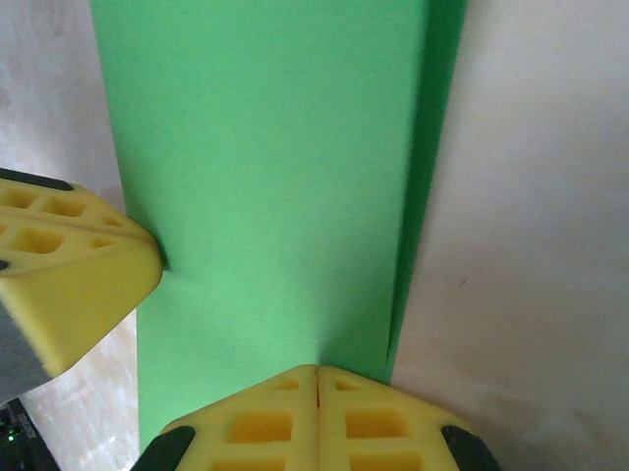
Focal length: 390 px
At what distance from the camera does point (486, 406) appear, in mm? 67 mm
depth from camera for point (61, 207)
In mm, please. 117 mm
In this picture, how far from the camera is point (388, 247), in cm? 7.3 cm
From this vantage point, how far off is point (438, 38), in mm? 59 mm
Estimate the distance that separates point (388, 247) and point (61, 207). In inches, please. 4.0 in
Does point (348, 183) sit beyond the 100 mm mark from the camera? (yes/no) no
